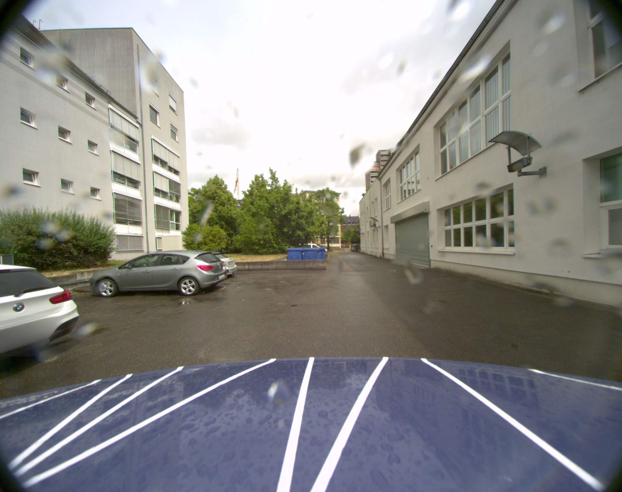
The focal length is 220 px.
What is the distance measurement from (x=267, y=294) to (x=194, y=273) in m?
2.43

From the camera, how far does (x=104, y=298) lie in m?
7.13

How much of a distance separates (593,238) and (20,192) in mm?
21513

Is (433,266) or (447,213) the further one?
(433,266)

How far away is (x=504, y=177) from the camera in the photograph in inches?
270

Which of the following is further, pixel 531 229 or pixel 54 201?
pixel 54 201

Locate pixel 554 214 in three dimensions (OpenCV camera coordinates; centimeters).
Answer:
(596, -82, 537)

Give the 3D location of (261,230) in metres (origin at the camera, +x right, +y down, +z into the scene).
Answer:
(-4.82, -1.65, 20.62)

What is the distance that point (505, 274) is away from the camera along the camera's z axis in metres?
7.02

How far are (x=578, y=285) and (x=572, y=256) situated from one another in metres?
0.63

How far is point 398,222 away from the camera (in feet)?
55.1

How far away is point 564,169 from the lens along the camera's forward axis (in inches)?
202

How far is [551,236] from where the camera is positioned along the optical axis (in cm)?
546

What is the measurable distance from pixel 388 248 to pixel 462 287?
50.8ft

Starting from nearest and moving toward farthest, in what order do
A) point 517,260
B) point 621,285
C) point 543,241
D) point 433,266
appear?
point 621,285 → point 543,241 → point 517,260 → point 433,266

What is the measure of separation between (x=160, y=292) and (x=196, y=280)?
1255 millimetres

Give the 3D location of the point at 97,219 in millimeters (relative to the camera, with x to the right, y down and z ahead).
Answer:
(-14453, -1970, 14700)

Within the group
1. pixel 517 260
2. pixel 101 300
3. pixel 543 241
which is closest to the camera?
pixel 543 241

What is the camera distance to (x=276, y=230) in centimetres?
2072

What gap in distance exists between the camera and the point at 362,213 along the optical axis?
117ft

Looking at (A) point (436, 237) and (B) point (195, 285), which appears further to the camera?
(A) point (436, 237)

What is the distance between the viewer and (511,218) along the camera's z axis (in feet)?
23.4

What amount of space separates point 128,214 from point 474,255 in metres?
23.1
